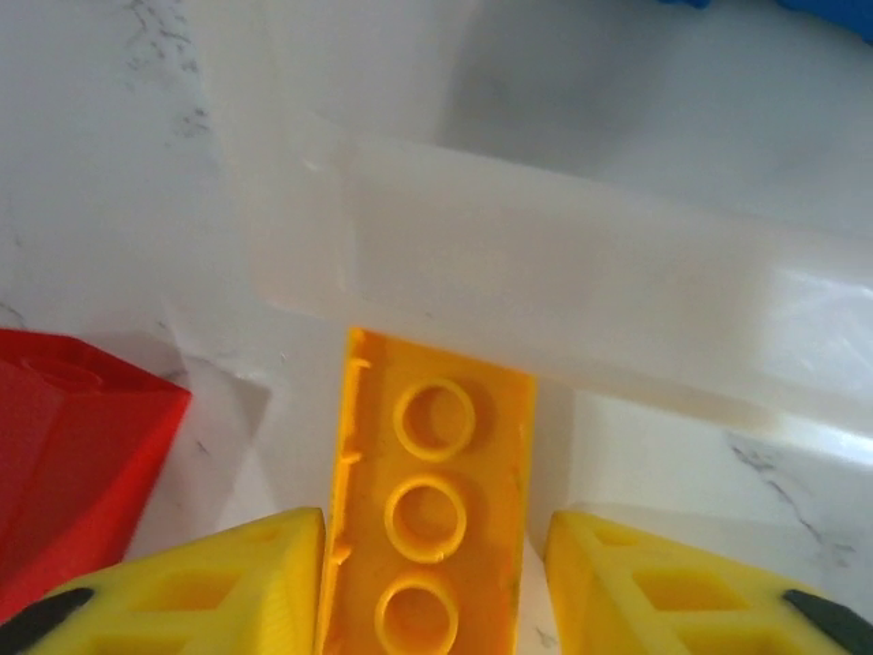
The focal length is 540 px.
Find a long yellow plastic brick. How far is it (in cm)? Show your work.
Position in the image: (423, 558)
Opposite edges: (333, 491), (524, 507)
Apparent size = √((524 - 333)² + (507 - 491)²) = 192 px
True size ≈ 3.0 cm
Distance from the camera = focal length × true size / apparent size = 540 × 3.0 / 192 = 8.4 cm
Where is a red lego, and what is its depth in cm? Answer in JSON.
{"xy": [89, 422], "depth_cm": 8.1}
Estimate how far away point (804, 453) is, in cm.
9.1
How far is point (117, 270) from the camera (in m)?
0.112
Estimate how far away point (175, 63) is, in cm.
11.6
